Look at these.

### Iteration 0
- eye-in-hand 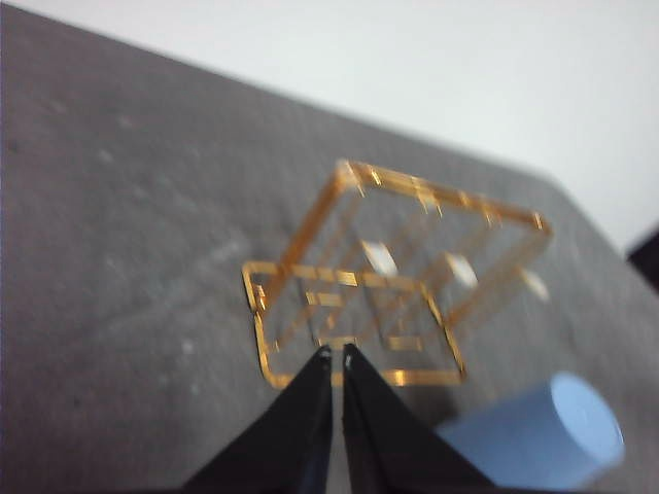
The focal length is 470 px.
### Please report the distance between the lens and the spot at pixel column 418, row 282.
58.9 cm

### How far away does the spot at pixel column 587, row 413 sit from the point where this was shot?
30.0 cm

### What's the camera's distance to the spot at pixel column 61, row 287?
36.3 cm

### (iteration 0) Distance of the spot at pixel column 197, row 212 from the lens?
49.0 cm


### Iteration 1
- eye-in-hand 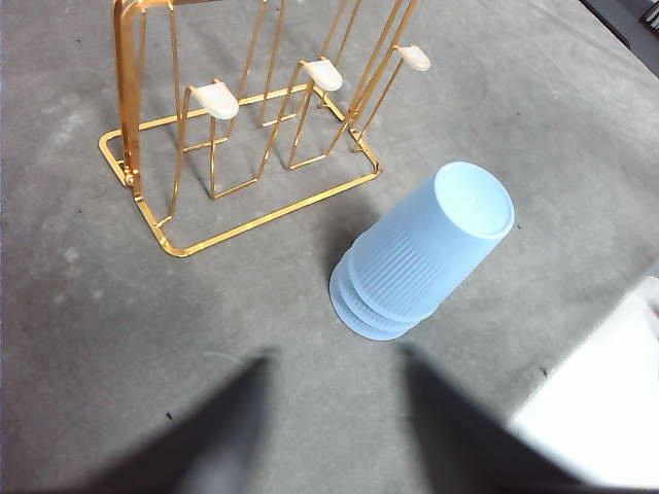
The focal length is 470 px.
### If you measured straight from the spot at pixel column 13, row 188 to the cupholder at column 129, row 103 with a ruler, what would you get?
13.1 cm

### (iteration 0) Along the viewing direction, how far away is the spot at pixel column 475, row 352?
55.0 cm

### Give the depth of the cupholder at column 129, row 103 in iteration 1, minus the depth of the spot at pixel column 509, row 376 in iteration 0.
-24.3 cm

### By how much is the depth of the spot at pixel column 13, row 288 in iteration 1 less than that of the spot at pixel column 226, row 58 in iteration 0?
38.8 cm

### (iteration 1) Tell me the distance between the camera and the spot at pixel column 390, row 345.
40.1 cm

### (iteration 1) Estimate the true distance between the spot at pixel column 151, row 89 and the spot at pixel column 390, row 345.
32.8 cm

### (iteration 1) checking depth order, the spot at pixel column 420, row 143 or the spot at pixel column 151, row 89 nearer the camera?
The spot at pixel column 151, row 89

